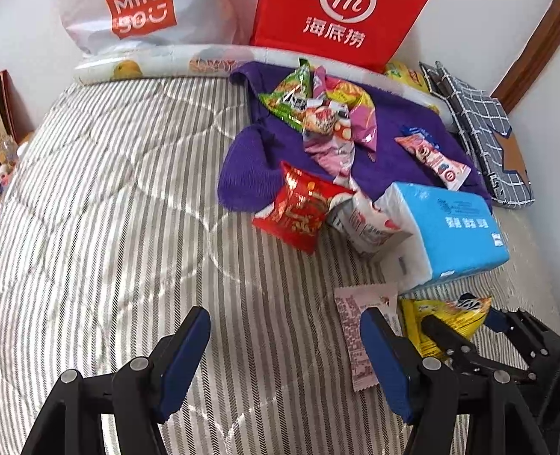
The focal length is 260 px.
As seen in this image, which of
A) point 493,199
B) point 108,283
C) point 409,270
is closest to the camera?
point 108,283

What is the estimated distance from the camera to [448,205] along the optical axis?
204mm

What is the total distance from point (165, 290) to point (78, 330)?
0.250 ft

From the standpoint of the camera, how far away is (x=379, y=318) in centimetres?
9.9

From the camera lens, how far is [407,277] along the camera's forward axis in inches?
7.47

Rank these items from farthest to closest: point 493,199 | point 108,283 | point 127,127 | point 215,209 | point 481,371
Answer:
1. point 493,199
2. point 127,127
3. point 215,209
4. point 108,283
5. point 481,371

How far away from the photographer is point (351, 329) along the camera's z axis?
0.573 ft

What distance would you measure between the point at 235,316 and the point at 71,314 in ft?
0.416

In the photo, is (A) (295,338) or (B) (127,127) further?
(B) (127,127)

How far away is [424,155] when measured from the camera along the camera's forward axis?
29.1 centimetres

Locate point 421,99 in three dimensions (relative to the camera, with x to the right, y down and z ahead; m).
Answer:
(0.244, -0.228, 0.372)

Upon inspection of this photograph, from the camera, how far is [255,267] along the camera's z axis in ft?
0.645

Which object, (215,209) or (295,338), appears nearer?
(295,338)

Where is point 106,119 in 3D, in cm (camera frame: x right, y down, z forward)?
(-20.3, -13.0, 24.0)

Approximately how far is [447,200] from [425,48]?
0.474 meters

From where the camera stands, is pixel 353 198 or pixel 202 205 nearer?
pixel 353 198

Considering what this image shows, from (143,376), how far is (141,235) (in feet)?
0.477

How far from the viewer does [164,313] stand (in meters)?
0.162

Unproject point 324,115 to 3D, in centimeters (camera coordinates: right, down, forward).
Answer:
(3.8, -9.7, 21.1)

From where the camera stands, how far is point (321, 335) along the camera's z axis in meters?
0.179

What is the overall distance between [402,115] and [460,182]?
0.175 metres

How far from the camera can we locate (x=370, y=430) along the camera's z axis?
14.7cm

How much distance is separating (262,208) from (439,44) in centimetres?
59.0
